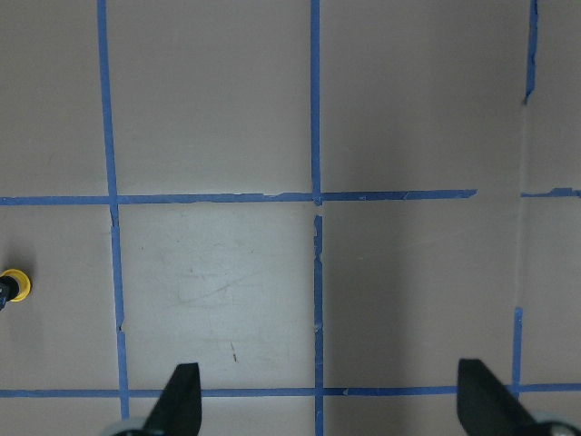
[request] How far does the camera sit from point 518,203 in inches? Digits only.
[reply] 19.3
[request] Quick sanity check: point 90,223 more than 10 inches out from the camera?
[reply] yes
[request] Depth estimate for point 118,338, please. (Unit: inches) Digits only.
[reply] 20.3
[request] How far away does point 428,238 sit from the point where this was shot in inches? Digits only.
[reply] 19.6
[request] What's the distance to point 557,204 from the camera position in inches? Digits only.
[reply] 19.3
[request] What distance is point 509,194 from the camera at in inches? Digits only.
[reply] 19.3
